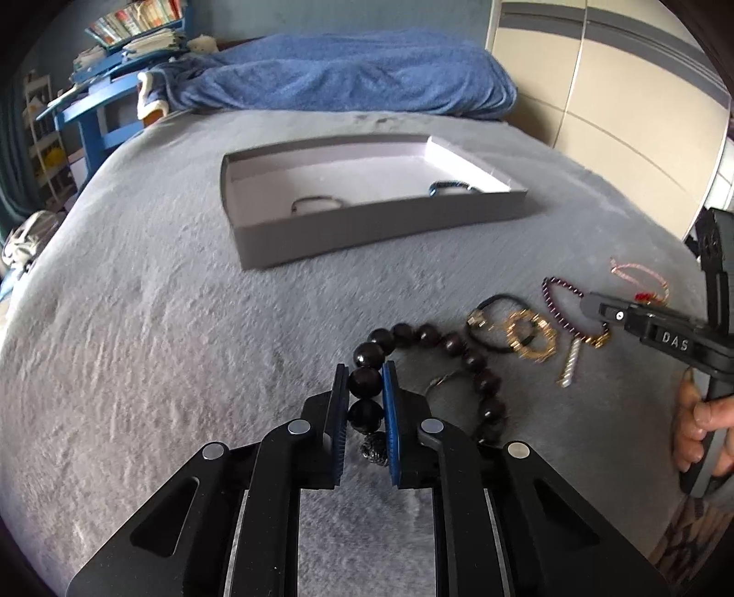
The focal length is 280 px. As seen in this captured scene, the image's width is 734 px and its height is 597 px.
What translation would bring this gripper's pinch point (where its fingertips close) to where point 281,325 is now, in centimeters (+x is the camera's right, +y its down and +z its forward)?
(-4.9, -2.2, 2.7)

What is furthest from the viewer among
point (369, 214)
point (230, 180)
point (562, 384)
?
point (230, 180)

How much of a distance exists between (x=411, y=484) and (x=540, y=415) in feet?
0.349

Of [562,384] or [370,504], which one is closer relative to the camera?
[370,504]

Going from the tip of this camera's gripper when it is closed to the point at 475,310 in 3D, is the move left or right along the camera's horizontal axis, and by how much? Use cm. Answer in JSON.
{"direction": "right", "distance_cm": 6.9}

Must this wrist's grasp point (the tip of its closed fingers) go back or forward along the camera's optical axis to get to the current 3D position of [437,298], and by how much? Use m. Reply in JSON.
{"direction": "forward", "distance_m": 0.051}

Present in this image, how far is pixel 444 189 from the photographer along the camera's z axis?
0.985 ft

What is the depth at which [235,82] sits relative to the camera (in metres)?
0.633

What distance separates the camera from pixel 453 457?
0.201 feet

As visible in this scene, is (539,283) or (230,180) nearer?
(539,283)

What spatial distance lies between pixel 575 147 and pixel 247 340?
1680 millimetres

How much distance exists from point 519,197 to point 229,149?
0.435m

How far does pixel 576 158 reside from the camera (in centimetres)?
103.4

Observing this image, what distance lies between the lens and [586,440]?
0.367ft

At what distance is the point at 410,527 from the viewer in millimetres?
90

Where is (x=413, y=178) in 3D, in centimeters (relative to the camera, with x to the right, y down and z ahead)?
(5.5, -15.0, 31.3)

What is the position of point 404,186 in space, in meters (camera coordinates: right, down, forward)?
(0.042, -0.132, 0.296)

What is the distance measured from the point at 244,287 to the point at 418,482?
0.517ft

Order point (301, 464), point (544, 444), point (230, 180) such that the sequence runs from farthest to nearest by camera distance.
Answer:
point (230, 180) > point (544, 444) > point (301, 464)

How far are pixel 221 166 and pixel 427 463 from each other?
11.63 inches

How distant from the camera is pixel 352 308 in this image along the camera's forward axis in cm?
17.0

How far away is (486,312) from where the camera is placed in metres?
0.176

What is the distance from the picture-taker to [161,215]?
0.763ft

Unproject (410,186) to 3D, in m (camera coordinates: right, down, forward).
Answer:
(0.048, -0.132, 0.297)

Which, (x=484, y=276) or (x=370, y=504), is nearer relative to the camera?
(x=370, y=504)

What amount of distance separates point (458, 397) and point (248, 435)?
0.104 meters

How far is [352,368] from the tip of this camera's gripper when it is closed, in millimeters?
14
